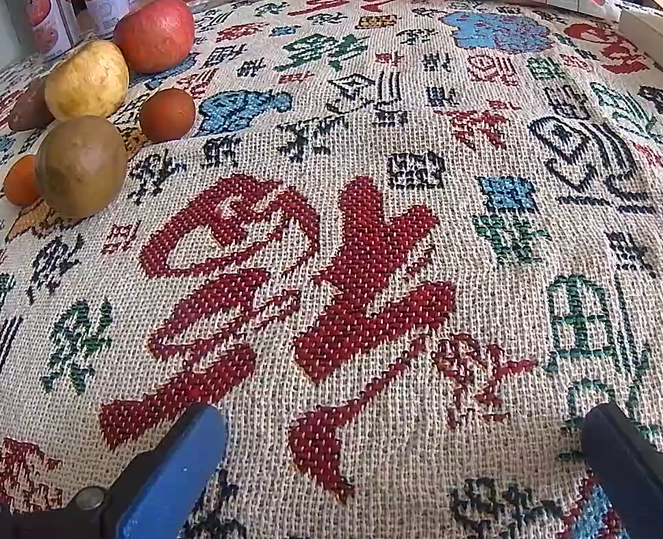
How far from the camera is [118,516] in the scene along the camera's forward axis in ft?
0.204

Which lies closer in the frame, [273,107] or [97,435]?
[97,435]

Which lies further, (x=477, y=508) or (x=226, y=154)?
(x=226, y=154)

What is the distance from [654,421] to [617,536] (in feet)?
0.121

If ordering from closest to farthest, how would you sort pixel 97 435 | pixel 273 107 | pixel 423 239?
1. pixel 97 435
2. pixel 423 239
3. pixel 273 107

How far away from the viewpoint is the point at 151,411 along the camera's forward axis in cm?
11.8

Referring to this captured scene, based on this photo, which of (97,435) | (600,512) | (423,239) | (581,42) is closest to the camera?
(600,512)

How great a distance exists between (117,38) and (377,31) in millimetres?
196

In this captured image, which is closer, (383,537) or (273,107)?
(383,537)

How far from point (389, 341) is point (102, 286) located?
4.53 inches

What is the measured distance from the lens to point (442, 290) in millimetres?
130

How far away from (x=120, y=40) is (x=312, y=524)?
0.318 m

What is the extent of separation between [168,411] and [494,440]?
0.095 m

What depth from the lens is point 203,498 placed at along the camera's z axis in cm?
10.0

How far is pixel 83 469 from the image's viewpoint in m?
0.107

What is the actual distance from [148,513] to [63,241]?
156mm

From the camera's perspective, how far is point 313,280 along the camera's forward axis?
0.140m

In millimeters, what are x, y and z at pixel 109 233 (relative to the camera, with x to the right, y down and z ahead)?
(-102, -17, 173)

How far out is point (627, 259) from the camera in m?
0.127

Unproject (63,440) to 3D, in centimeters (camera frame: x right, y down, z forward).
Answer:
(-9.4, 5.5, 11.4)

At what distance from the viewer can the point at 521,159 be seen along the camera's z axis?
16.2 centimetres

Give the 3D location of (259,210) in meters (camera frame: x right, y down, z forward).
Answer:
(-0.029, -0.023, 0.165)

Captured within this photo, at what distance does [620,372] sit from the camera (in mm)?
102
